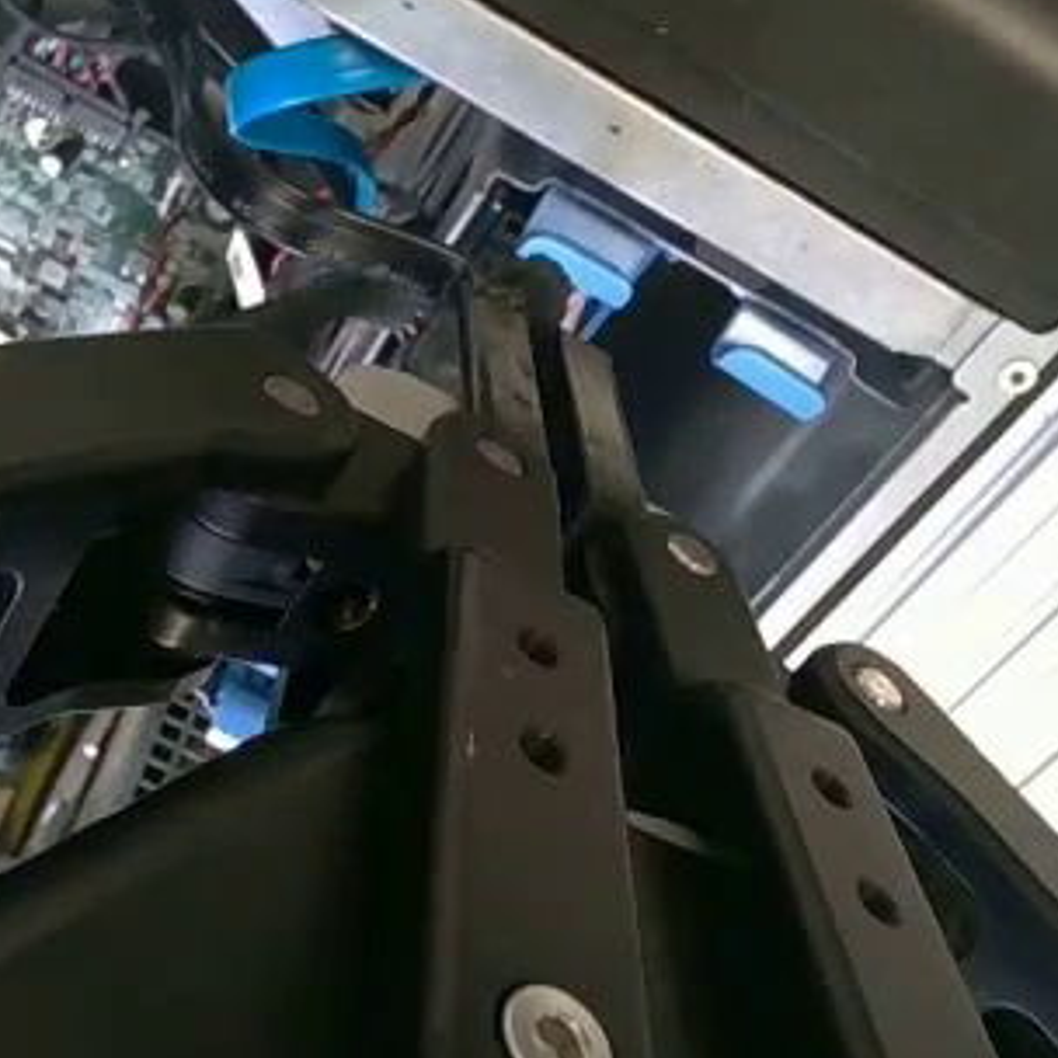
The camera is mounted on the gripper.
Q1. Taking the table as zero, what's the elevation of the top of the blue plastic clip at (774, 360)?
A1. 0.151 metres.

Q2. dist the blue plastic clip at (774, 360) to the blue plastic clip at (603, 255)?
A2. 0.027 metres.

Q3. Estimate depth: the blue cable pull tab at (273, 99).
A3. 0.177 metres.

